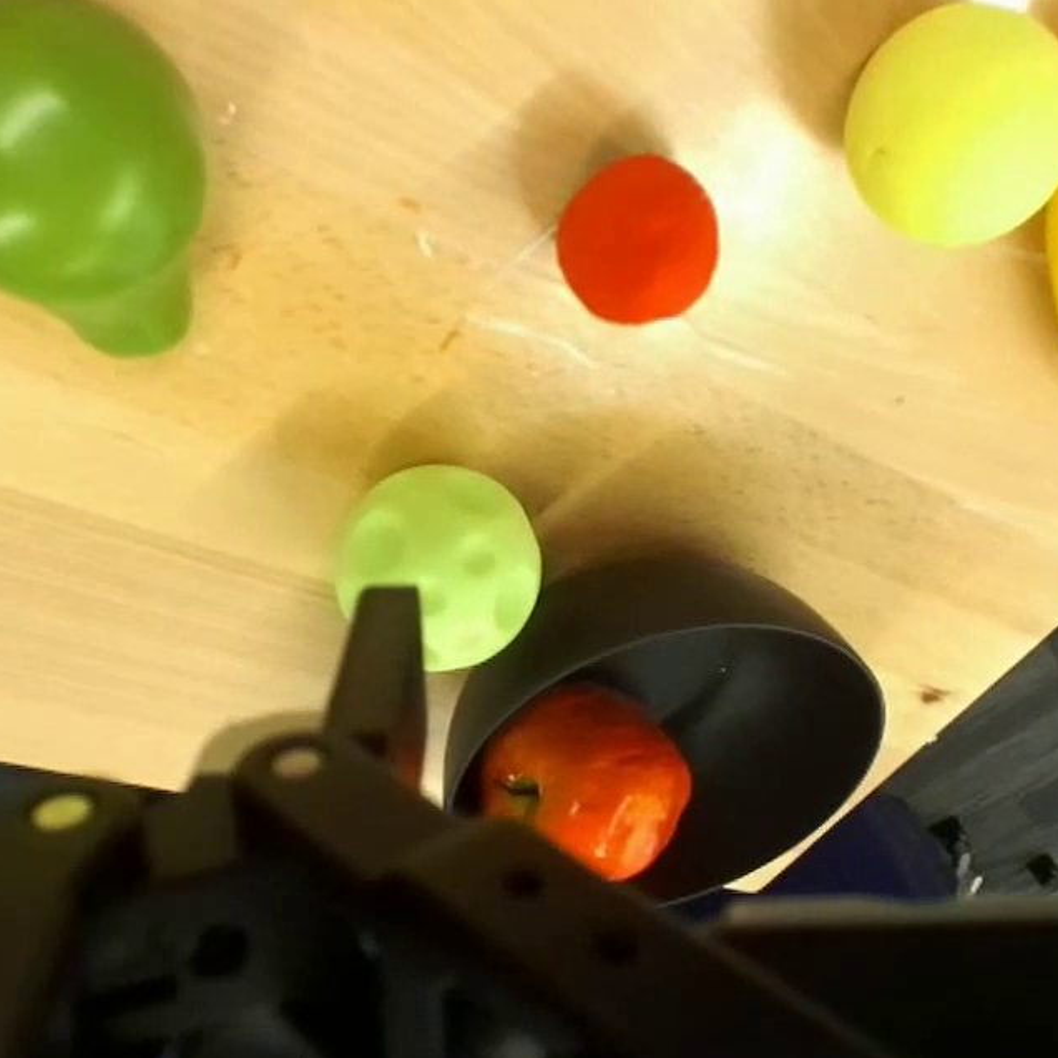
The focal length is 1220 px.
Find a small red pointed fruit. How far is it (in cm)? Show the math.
Pixel: (640, 240)
Edge pixels: (582, 301), (698, 185)
Apparent size = √((698 − 582)² + (301 − 185)²) = 164 px
Real size ≈ 4.3 cm
Distance from the camera = focal length × real size / apparent size = 1220 × 4.3 / 164 = 32.0 cm
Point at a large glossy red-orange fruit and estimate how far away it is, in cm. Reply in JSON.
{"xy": [583, 779], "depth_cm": 44.7}
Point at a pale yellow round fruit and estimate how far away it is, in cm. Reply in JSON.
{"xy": [962, 125], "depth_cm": 31.2}
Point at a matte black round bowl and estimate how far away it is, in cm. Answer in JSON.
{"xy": [675, 592], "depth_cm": 41.3}
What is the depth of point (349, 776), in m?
0.109
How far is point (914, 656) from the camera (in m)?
0.549
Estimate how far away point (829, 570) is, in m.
0.493
